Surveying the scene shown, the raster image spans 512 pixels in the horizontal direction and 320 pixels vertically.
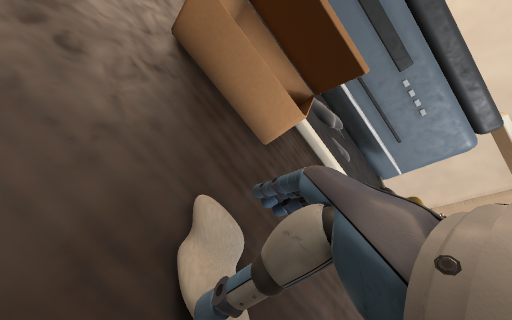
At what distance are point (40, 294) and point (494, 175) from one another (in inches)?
143.85

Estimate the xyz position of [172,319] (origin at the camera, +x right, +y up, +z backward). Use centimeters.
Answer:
(-6.0, -11.4, -13.0)

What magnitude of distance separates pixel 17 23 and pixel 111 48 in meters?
0.06

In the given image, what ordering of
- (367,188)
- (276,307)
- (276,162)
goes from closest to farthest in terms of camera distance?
(367,188)
(276,307)
(276,162)

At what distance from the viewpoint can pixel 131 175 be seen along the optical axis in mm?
154

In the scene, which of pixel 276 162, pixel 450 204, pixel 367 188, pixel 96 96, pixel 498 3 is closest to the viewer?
pixel 367 188

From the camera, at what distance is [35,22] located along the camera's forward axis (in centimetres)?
15.5

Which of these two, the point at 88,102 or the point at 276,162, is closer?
the point at 88,102

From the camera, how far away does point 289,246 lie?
0.07m

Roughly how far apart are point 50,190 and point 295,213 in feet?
0.50

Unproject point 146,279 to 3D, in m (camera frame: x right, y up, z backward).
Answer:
(-0.078, -0.085, -0.130)

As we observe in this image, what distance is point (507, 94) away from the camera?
5.998 ft

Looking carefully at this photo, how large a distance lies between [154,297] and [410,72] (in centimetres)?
102.8

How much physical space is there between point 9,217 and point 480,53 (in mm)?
3030

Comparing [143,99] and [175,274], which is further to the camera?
[143,99]

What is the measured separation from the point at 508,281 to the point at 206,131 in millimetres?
245

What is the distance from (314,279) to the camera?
26.1cm

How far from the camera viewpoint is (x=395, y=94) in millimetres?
787

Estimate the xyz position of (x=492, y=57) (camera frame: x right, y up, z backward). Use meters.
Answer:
(2.267, 0.982, -1.743)

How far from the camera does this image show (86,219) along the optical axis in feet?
0.40

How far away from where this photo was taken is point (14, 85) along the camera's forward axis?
0.418ft

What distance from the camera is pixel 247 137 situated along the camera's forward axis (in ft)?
1.00

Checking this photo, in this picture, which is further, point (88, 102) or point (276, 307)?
point (276, 307)
